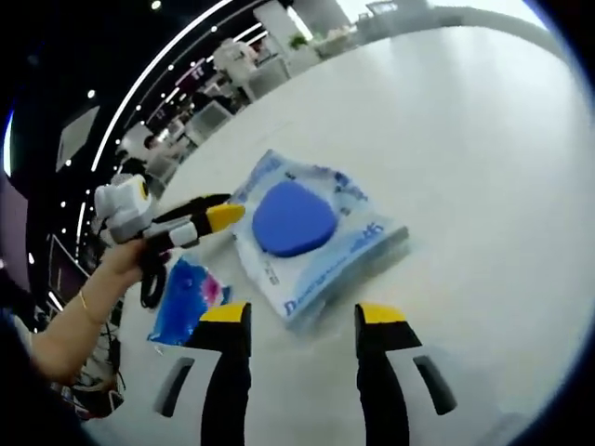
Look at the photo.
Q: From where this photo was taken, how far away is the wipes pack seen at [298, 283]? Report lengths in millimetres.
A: 142 millimetres.
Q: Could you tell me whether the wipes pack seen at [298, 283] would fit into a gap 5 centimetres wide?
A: Nope.
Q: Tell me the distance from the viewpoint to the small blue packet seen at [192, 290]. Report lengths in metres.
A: 0.197 metres.
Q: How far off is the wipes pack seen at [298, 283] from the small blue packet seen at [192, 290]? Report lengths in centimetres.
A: 14.2 centimetres.
